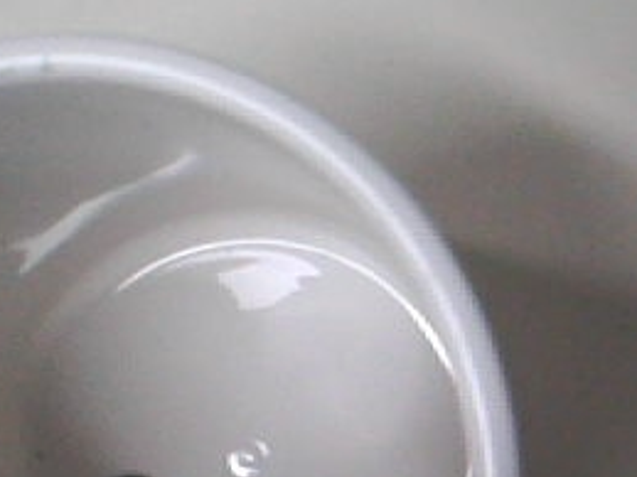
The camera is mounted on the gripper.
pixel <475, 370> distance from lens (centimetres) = 11.3
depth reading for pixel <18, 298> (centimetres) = 18.5
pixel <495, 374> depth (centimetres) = 11.4
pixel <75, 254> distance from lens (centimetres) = 18.7
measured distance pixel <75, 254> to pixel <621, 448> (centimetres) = 9.1
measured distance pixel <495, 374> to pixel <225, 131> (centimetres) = 4.4
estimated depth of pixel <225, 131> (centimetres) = 13.7
